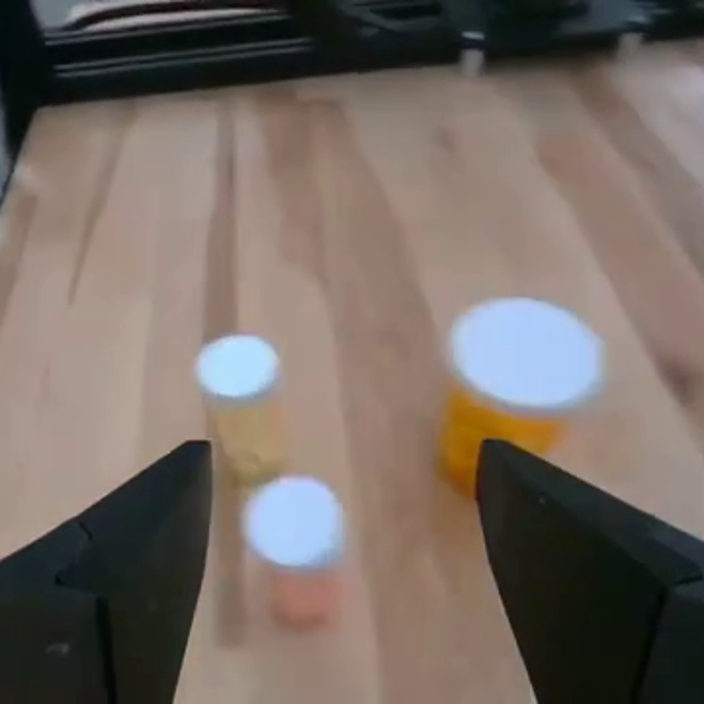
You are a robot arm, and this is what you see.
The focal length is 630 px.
Exchanging the pink bottle at (294, 548) with the wide bottle at (517, 399), does the pink bottle at (294, 548) travel toward the image's right or left side?

right

Suppose the yellowish bottle at (237, 399) gets flicked horizontally so it crosses the whole picture before leaving. Does it go right or left?

right

If the items were numbered upward starting from the bottom of the picture, which of the wide bottle at (517, 399) or the pink bottle at (294, 548) gets the smaller number?

the pink bottle

To tow the yellowish bottle at (237, 399) closer to the centre of the photo, which side of it should the rope be tied to, left or right?

right

